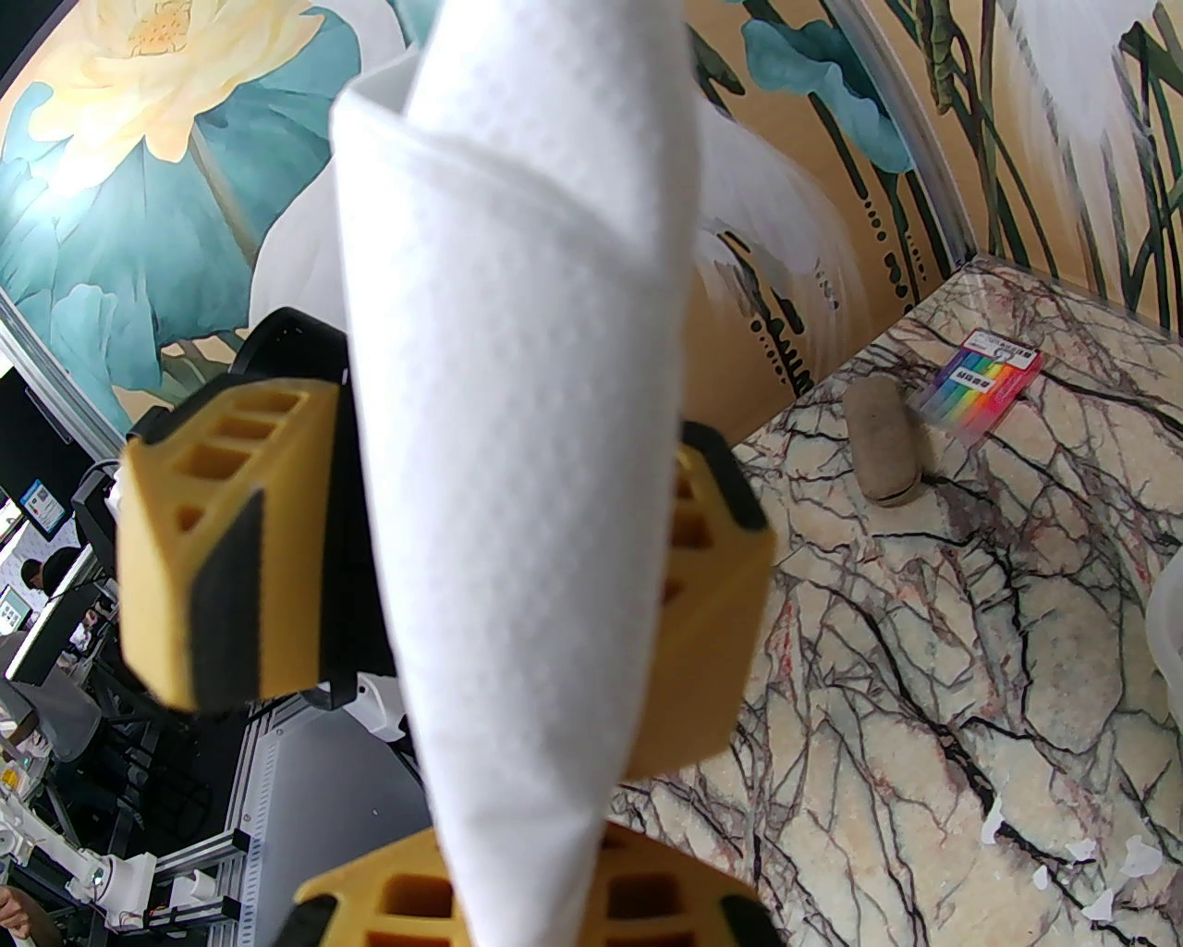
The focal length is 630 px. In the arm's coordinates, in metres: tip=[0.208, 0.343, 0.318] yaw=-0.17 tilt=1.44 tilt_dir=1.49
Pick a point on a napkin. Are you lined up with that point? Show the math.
Napkin: pixel (519, 166)
Spot straight below the gripper: (548, 787)
Offset right in the image ≈ 0.047 m (as if seen from straight overhead; perspective puts the point's pixel left of the landing spot)
Offset up in the image ≈ 0.003 m
Image right, in the arm's axes = (cos(yaw), sin(yaw)) = (cos(-0.17), sin(-0.17)) = (0.986, -0.169)
Image up, in the arm's axes = (-sin(yaw), cos(yaw)) = (0.169, 0.986)
Move = offset right × image right + offset up × image up = 0.047 × (0.986, -0.169) + 0.003 × (0.169, 0.986) = (0.047, -0.005) m
Goal = tip + move = (0.208, 0.343) + (0.047, -0.005) = (0.255, 0.338) m
Length of the move = √(0.047² + (-0.005)²) = 0.047 m
Lined up (within 0.02 m)? 0.047 ≥ 0.02, so no
